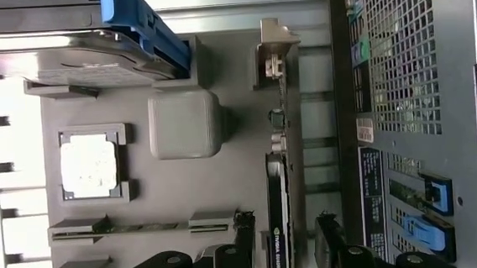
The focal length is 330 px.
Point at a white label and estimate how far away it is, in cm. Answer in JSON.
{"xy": [364, 124], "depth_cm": 25.1}
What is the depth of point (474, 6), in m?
0.12
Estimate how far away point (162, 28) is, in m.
0.18
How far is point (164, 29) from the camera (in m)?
0.18
